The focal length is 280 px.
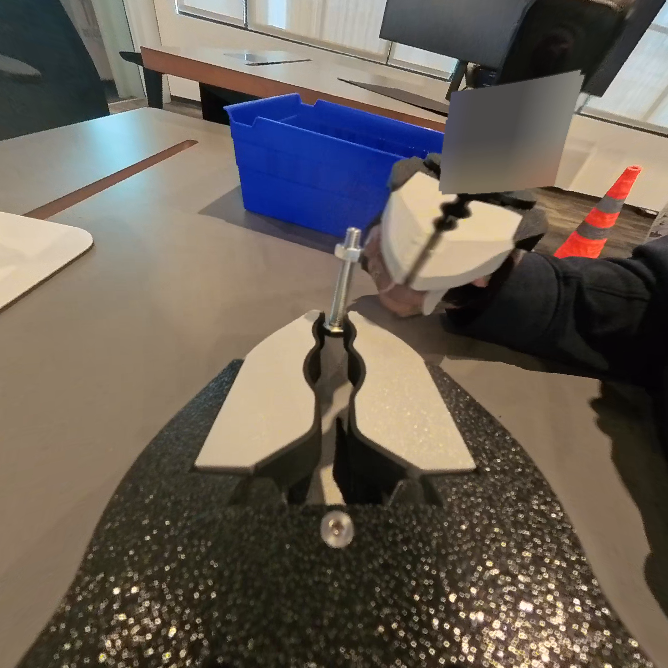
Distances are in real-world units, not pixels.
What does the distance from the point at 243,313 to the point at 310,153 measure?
0.600 ft

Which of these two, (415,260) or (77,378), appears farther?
(77,378)

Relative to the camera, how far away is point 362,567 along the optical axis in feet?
0.148

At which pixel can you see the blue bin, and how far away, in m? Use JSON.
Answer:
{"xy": [318, 169], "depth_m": 0.295}

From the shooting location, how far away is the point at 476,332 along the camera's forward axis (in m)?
0.260

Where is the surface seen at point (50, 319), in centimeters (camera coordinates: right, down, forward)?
(-19.5, -1.0, 19.3)

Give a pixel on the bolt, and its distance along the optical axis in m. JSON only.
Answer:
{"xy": [341, 285], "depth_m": 0.112}

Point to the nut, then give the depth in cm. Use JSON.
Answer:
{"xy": [347, 253], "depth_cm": 10.3}

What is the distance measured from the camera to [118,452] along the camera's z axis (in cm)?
14.6

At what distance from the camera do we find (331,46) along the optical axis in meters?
2.985

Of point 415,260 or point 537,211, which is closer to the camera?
point 415,260

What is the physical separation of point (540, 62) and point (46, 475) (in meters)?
0.318

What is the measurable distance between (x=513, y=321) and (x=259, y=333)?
0.216 metres

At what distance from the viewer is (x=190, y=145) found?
0.482 meters

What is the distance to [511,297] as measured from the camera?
233mm

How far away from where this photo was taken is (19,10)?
28.29 inches

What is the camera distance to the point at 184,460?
0.211 ft

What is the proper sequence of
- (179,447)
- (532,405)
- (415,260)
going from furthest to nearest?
(532,405) > (415,260) > (179,447)

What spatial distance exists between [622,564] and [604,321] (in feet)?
0.560

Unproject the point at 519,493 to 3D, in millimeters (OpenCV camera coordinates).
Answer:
(39, 34, 59)

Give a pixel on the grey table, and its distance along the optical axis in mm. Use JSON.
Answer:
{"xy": [151, 275], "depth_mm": 243}
